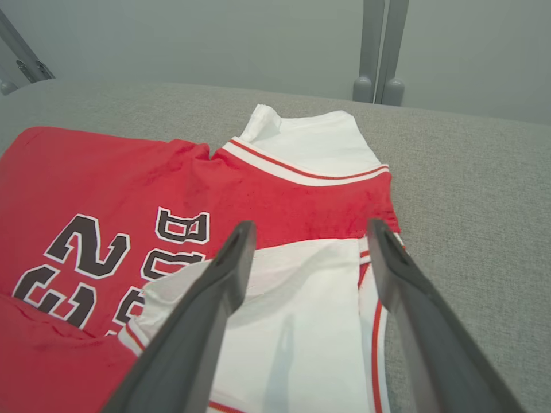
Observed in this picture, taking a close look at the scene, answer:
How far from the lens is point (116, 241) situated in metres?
0.246

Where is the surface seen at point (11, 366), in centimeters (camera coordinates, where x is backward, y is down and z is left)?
(-19.2, 10.6, 17.5)

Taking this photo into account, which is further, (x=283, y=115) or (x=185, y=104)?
(x=185, y=104)

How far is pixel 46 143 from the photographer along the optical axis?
337 millimetres

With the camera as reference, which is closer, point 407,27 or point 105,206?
point 105,206

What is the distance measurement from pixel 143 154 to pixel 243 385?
9.47 inches

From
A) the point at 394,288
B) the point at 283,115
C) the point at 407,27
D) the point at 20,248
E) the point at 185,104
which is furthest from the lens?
the point at 407,27

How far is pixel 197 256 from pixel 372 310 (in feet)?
0.421

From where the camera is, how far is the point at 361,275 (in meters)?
0.191

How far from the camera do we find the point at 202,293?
0.078 meters

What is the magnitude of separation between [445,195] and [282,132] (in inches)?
6.75

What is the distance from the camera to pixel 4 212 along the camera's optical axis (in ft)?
0.955

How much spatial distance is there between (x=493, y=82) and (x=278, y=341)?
2.022 feet

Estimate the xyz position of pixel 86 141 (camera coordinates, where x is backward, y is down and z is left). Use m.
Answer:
(-0.329, -0.072, 0.210)

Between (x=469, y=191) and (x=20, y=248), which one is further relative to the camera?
(x=20, y=248)

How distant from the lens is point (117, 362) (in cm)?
18.3

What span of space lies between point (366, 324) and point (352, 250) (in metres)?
0.049

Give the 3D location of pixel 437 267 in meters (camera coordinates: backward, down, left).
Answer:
(-0.193, 0.044, -0.117)

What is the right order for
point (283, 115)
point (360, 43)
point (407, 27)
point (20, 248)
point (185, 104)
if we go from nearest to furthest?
1. point (20, 248)
2. point (283, 115)
3. point (185, 104)
4. point (407, 27)
5. point (360, 43)

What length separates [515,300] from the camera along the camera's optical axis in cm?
17.2

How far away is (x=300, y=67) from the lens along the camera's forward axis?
617 mm

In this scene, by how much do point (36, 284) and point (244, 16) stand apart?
1.890 ft

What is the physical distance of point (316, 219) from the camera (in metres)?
0.220
